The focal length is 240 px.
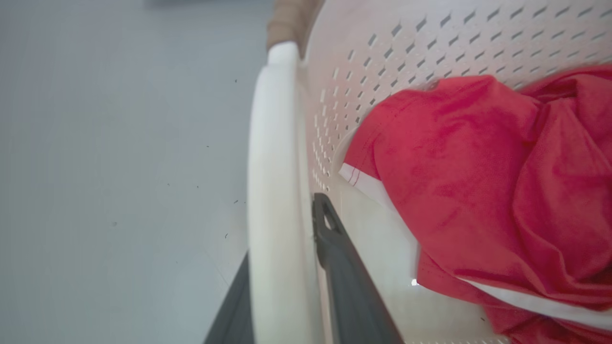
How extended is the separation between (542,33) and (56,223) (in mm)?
410

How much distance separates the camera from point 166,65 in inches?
8.78

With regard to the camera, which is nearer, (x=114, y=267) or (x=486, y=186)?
(x=486, y=186)

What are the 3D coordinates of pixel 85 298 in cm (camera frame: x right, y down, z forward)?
(-20.6, 12.7, 20.7)

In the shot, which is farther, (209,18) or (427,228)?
(209,18)

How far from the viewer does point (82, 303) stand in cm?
20.6

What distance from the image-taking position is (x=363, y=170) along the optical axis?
0.193 meters

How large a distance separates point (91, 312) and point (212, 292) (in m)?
0.123

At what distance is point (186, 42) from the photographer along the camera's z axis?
22.4 centimetres

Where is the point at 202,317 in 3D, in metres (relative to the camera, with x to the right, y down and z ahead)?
(-0.089, 0.133, 0.198)

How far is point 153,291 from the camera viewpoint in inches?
8.01

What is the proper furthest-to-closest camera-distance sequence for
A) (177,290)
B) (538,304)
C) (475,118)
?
(177,290)
(475,118)
(538,304)

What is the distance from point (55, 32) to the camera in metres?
0.238

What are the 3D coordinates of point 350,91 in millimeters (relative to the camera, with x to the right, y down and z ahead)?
(28, -44, 140)

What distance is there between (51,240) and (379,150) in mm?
321

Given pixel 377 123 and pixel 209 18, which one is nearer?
pixel 377 123

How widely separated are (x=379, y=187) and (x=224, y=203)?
0.135 m

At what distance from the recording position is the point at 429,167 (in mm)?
173

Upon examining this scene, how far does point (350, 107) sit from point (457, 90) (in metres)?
0.081

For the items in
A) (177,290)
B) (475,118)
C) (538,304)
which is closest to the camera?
(538,304)

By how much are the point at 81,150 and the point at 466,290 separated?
14.05 inches

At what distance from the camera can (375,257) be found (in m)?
0.187

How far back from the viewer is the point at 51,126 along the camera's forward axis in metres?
0.226
